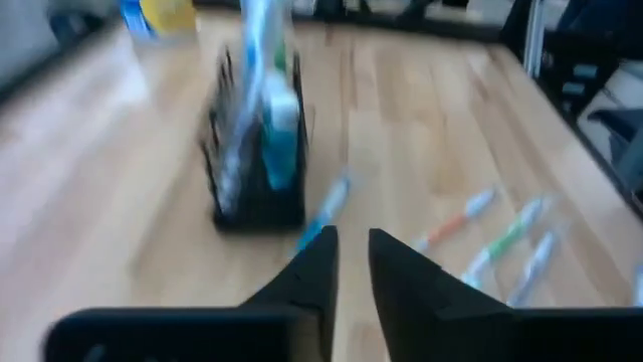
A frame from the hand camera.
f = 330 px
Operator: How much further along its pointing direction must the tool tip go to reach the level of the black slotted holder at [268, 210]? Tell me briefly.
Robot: About 178mm, forward only.
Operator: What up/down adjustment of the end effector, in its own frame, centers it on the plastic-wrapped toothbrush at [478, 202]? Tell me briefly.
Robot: It's 95mm down.
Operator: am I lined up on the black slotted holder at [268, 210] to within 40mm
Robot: no
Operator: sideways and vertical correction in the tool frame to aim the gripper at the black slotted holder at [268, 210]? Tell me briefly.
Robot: Shift 62mm left and 70mm down.
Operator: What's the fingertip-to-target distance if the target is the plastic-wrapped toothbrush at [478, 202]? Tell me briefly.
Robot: roughly 323mm
